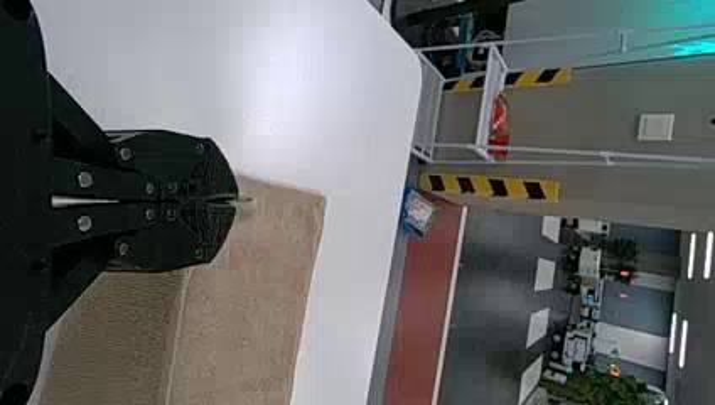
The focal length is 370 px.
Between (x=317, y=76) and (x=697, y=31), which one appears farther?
(x=697, y=31)

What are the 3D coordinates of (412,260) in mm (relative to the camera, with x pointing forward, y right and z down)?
(2486, 371, 406)

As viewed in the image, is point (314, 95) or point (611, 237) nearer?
point (314, 95)

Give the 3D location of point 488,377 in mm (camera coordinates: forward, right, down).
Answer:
(4296, 1545, 2087)

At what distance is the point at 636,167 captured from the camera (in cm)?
166.7

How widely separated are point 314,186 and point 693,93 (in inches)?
78.69

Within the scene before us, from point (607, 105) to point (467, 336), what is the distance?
2536 mm

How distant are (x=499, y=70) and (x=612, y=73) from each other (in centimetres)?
53.4

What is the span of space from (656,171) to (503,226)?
259.1cm

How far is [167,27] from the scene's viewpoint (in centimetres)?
27.3

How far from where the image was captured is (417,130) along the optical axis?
2.145 metres

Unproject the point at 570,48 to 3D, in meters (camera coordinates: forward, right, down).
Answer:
(1.889, 1.112, -0.798)

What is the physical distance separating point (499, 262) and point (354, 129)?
4.130 m

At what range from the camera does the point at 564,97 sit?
6.283 feet

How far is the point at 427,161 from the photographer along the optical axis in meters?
2.228

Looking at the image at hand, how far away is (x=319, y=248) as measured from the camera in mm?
429

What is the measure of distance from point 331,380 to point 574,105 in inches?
77.20

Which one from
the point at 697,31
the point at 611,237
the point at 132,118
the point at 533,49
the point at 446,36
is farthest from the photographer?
the point at 611,237

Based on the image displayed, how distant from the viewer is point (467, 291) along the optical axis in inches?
134.29

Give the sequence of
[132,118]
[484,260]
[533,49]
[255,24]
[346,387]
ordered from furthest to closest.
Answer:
[484,260], [533,49], [346,387], [255,24], [132,118]

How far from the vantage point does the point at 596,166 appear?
176.4cm

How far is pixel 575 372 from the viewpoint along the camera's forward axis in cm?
787.8

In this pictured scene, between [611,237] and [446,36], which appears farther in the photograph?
[611,237]
